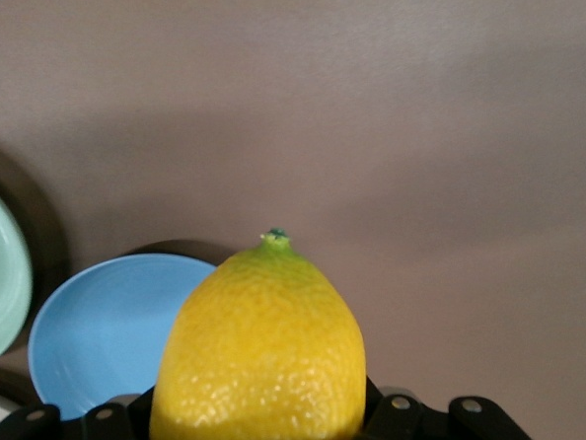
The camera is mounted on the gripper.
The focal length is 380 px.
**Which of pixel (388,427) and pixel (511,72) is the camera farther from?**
pixel (511,72)

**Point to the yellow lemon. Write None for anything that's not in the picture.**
(262,348)

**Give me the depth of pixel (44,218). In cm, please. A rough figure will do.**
approximately 28 centimeters

